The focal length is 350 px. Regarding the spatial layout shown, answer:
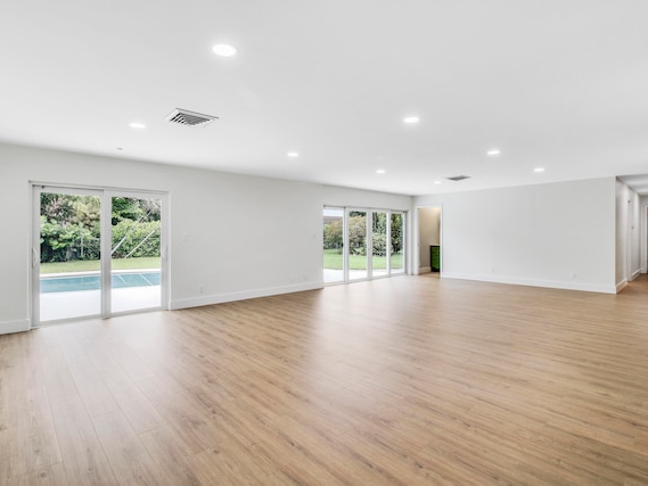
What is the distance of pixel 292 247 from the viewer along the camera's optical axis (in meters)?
8.02

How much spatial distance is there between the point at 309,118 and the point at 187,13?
191 cm

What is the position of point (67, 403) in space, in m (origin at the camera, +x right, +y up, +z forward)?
(-2.02, -1.27, 2.72)

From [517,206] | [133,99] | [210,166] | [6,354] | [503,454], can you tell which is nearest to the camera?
[503,454]

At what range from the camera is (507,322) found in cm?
525

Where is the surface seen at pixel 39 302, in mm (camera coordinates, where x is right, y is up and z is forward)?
(-4144, -862, 5003)

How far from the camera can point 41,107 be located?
333cm

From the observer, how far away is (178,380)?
3138mm

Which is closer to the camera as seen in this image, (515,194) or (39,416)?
(39,416)

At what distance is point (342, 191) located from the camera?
9155 millimetres

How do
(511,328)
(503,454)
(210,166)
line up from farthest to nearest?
(210,166) > (511,328) > (503,454)

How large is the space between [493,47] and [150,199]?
5553 millimetres

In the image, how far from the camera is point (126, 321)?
526 centimetres

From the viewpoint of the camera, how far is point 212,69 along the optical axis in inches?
102

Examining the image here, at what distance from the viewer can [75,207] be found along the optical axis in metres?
5.30

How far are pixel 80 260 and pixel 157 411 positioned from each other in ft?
12.7

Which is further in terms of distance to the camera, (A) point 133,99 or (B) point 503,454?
(A) point 133,99

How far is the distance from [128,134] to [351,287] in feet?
19.4

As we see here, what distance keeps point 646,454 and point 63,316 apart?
6592 millimetres

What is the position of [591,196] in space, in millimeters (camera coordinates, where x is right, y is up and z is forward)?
(5894, 1029, 7893)

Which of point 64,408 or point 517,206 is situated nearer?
point 64,408

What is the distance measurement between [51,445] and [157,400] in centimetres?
71

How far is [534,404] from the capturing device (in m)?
2.73
